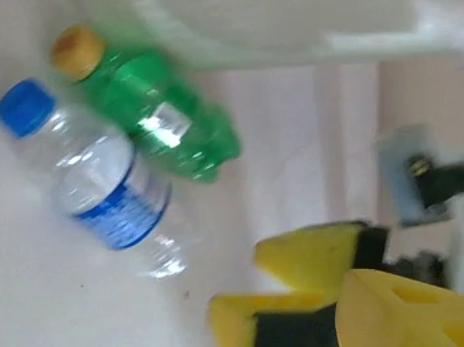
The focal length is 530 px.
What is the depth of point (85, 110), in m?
0.304
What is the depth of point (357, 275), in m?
0.087
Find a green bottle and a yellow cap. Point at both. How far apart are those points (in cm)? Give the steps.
Green bottle: at (133, 88), depth: about 32.1 cm
Yellow cap: at (77, 49), depth: about 30.8 cm
Gap in the image plane: about 3.9 cm
Depth gap = 32.1 - 30.8 = 1.3 cm
Distance = sqrt(gap in the image plane^2 + depth gap^2) = sqrt(3.9^2 + 1.3^2) = 4.1 cm
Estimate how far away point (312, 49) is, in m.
0.293
